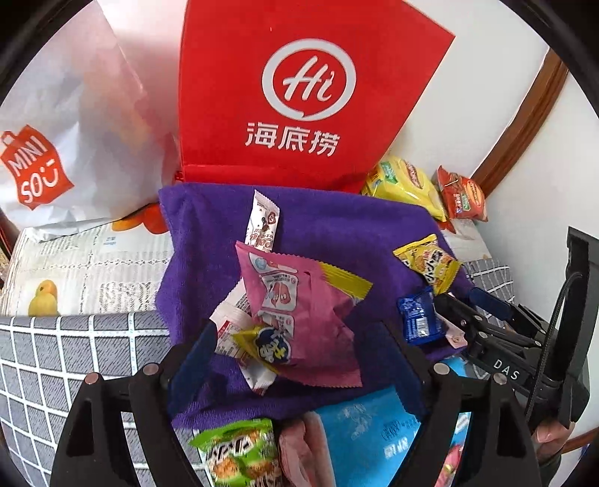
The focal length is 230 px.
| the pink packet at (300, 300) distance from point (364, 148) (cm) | 19.0 |
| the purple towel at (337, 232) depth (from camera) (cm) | 27.2 |
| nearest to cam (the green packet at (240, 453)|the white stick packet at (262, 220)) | green packet |
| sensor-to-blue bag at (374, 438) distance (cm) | 11.1 |
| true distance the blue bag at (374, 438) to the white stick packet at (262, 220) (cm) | 20.0 |
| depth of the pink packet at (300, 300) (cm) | 13.3 |
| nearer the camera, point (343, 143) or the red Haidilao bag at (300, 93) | red Haidilao bag at (300, 93) |
